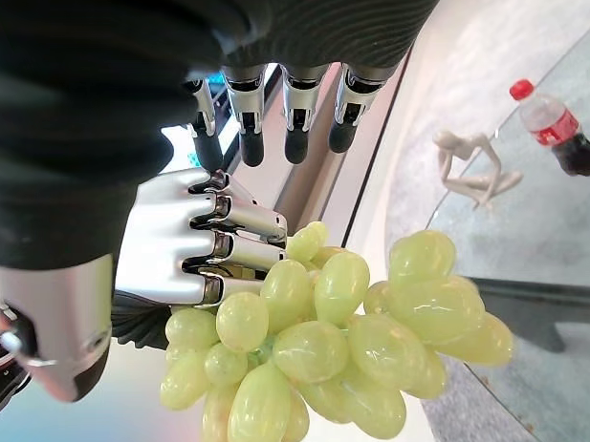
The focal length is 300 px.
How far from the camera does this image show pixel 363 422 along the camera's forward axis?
0.099m

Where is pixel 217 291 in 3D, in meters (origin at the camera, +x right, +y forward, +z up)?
(-0.033, 0.123, -0.030)

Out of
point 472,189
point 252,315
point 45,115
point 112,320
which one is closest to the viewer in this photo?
point 45,115

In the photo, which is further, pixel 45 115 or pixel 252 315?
pixel 252 315

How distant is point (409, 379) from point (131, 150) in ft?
0.306

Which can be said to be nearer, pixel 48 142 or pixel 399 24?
pixel 48 142

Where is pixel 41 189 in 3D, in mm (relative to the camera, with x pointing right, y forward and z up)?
(-40, 45, 5)

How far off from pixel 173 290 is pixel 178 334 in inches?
0.75

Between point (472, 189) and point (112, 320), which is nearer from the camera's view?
point (112, 320)

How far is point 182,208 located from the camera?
134 millimetres

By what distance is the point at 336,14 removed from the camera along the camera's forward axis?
0.071 metres

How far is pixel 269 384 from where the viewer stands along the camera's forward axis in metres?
0.097

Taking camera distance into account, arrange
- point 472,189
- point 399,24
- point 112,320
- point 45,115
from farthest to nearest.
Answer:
point 472,189 → point 112,320 → point 399,24 → point 45,115

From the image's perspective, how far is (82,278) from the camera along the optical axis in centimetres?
5.7

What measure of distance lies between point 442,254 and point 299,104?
93 mm

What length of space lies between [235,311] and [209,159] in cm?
9.0

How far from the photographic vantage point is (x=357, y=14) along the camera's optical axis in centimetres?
7.1

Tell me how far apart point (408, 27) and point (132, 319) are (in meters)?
0.152

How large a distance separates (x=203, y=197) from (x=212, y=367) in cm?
7.4

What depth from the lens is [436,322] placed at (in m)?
0.087

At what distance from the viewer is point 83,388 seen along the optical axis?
0.232ft

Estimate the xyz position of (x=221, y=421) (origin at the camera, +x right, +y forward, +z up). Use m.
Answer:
(-0.027, 0.104, -0.073)

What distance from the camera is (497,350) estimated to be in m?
0.094
